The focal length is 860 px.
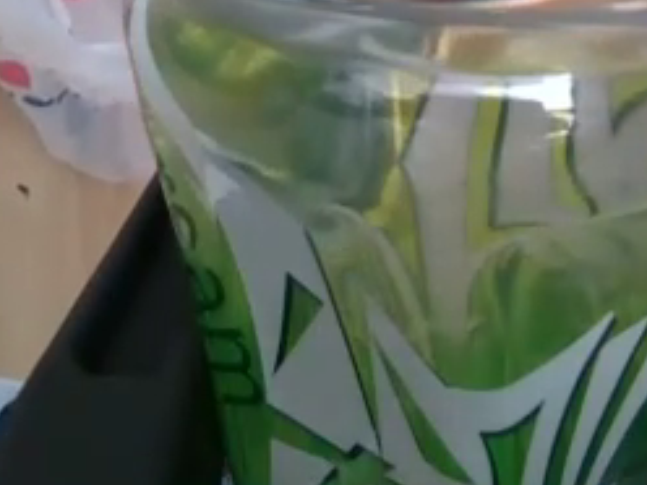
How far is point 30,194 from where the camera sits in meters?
0.306

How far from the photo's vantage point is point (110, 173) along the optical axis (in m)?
0.358

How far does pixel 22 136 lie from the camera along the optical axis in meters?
0.311

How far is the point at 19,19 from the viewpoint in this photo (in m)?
0.218

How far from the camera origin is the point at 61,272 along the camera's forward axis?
1.017 ft
